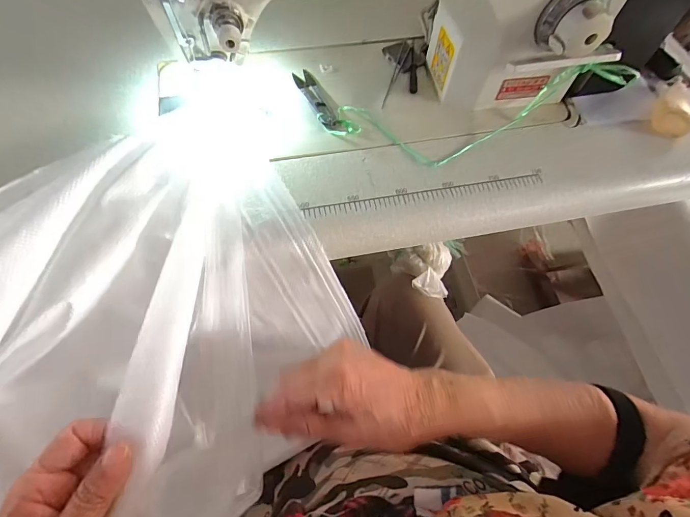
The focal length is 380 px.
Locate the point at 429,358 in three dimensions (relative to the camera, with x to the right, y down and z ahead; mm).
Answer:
(104, 124, 474)

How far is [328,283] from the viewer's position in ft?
1.265

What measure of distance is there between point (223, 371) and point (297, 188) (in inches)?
7.15

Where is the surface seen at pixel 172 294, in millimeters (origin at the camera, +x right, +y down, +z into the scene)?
(-127, 27, 284)

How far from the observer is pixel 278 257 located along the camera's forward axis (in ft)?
1.193

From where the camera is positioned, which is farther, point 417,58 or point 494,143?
point 417,58

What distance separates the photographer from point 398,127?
419 mm

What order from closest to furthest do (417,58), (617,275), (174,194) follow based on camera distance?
(174,194) → (417,58) → (617,275)

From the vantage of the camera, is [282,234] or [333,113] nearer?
[282,234]

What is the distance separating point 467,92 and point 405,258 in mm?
238

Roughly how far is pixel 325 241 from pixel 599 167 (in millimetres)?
303

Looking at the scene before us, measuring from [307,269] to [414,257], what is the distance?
22.2 cm

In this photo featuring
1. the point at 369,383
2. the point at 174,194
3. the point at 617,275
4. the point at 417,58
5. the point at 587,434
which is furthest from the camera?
the point at 617,275

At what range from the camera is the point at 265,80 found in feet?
1.476

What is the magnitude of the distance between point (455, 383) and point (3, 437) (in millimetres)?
310

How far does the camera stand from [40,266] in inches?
10.96

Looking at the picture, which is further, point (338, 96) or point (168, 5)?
point (338, 96)

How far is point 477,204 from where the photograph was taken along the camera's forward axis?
0.383 m

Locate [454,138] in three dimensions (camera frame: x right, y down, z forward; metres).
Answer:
(0.118, -0.130, 0.415)

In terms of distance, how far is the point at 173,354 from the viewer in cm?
26.9

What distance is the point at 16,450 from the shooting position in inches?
10.13

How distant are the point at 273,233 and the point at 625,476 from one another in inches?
13.22

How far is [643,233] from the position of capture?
55.7 cm
